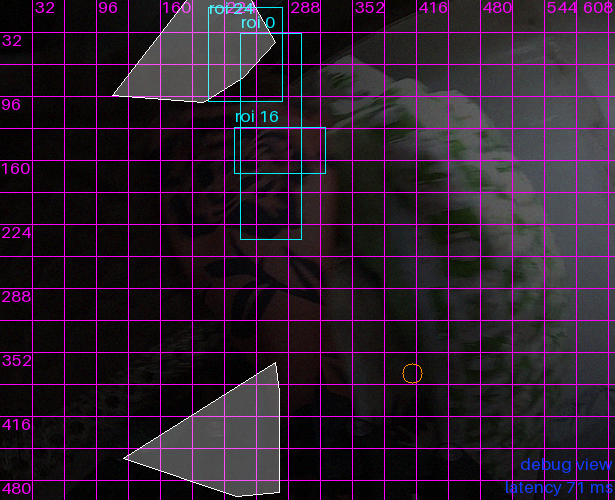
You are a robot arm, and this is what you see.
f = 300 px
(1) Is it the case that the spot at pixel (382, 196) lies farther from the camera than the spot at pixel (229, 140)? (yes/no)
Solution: yes
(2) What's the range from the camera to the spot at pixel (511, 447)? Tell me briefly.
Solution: The camera is 209mm from the spot at pixel (511, 447).
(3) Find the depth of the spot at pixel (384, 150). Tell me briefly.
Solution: It's about 175mm away.
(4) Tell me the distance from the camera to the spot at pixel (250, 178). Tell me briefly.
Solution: I'd say 117mm.
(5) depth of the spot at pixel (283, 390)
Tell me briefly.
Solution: Roughly 85mm from the viewpoint.
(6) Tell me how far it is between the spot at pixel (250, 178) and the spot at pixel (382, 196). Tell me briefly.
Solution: Approximately 97mm.
